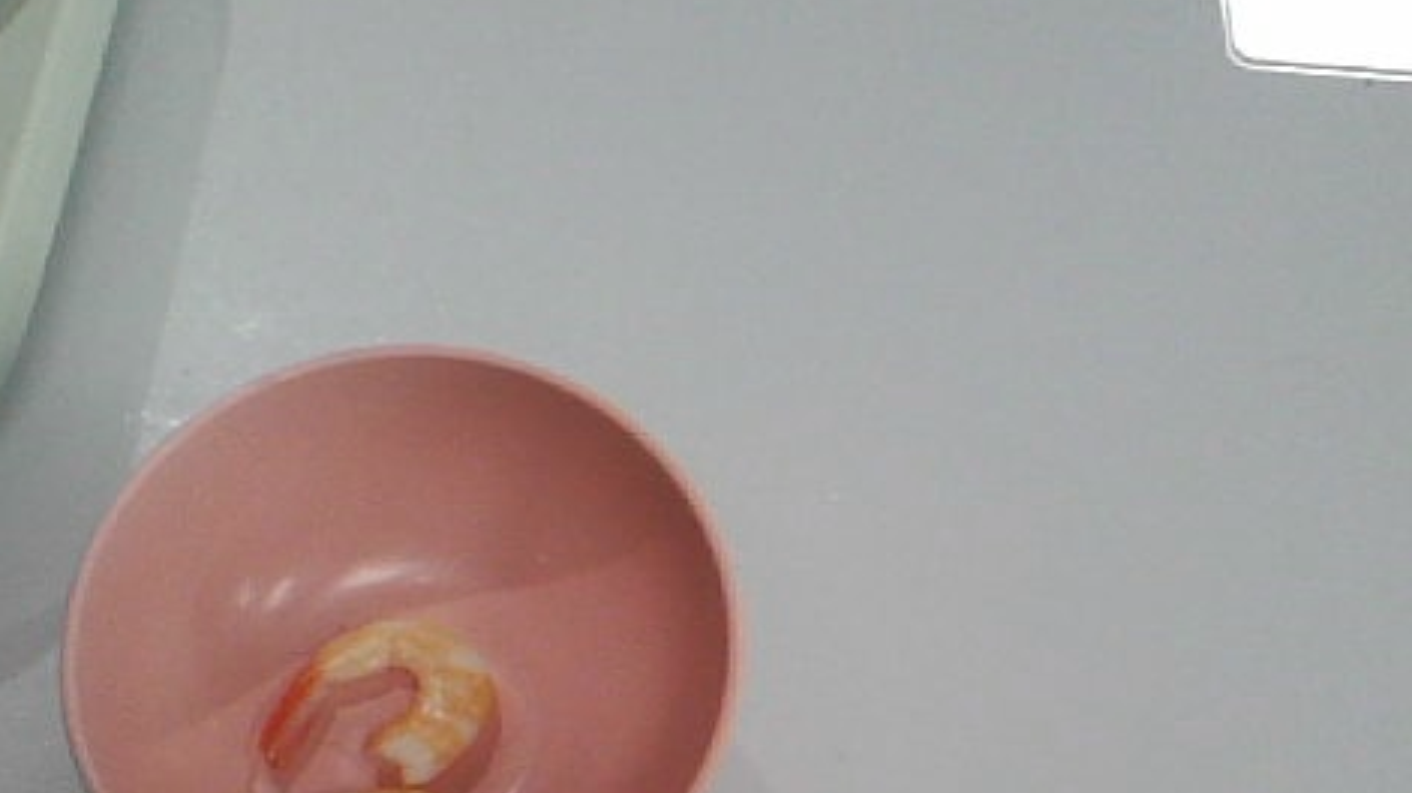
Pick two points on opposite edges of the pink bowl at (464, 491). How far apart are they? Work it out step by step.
Real size: about 13.3 cm
Edges: (64, 659), (737, 659)
Apparent size = 737 - 64 = 673 px
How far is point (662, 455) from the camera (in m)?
0.314
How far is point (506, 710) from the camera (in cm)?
34.0
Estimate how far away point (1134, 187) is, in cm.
41.8
